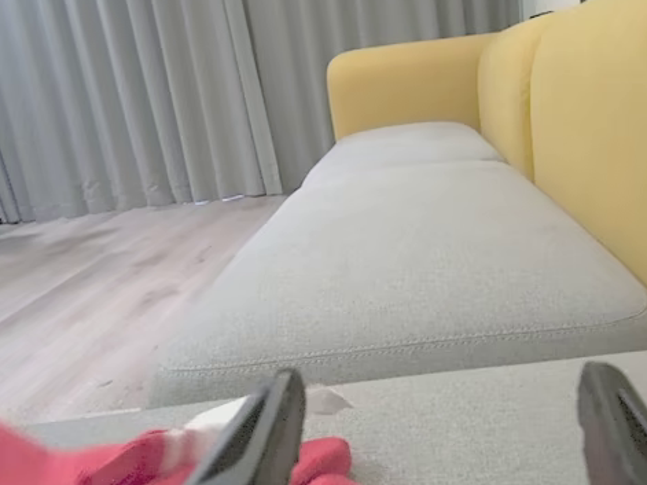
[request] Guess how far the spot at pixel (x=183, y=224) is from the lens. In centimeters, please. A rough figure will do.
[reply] 331 centimeters
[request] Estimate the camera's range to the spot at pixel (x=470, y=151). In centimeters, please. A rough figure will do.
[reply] 185 centimeters
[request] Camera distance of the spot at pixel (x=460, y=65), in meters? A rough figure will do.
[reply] 2.79 meters
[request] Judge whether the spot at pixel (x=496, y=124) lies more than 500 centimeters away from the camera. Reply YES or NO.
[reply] NO
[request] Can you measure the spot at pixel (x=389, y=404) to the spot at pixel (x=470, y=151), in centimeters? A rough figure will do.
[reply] 149 centimeters
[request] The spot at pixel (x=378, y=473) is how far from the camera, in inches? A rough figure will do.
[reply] 14 inches
